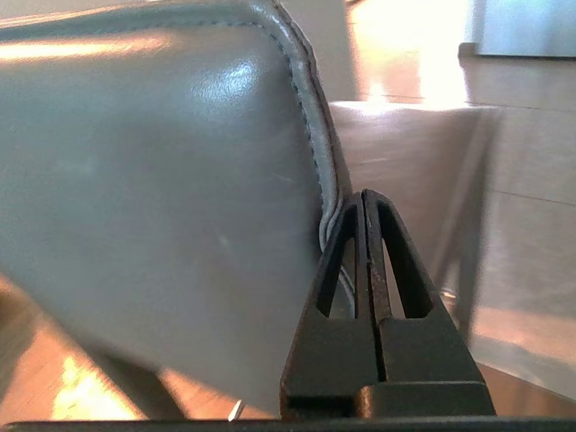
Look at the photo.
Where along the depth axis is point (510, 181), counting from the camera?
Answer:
48.1 in.
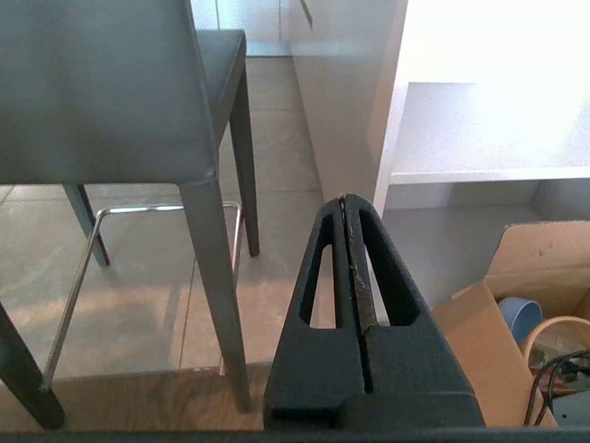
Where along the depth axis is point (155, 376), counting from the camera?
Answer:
32.0 in.
